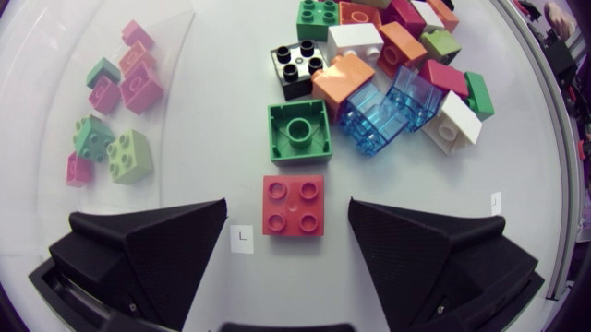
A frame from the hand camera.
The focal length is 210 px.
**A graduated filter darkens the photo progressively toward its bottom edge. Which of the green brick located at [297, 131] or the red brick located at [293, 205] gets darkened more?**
the red brick

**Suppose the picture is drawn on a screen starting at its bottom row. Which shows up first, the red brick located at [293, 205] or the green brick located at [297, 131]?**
the red brick

